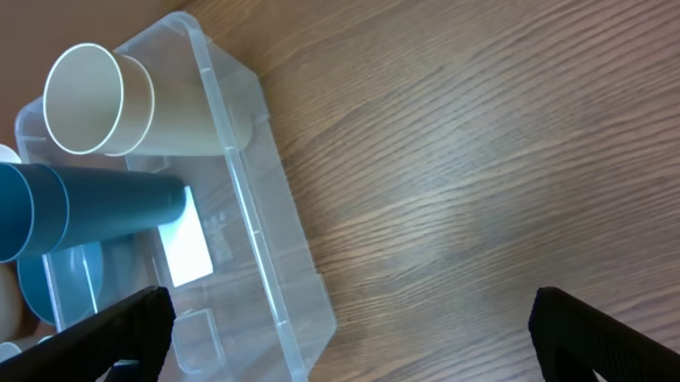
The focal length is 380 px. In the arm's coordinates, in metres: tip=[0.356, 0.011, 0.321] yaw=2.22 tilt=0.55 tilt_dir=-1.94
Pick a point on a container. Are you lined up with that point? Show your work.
Container: pixel (228, 259)
Going straight down, the gripper lands at: (441, 214)
Gap right in the image ≈ -0.270 m
Gap up in the image ≈ -0.066 m
Image right, in the arm's axes = (cos(yaw), sin(yaw)) = (cos(2.22), sin(2.22)) = (-0.605, 0.797)
Image up, in the arm's axes = (-sin(yaw), cos(yaw)) = (-0.797, -0.605)
Move = gap right · image right + gap up · image up = -0.270 · (-0.605, 0.797) + (-0.066) · (-0.797, -0.605) = (0.216, -0.175) m
Goal = tip + move = (0.356, 0.011) + (0.216, -0.175) = (0.572, -0.164) m
Length of the move = √(0.216² + (-0.175)²) = 0.278 m
Lined up (within 0.02 m)? 0.278 ≥ 0.02, so no
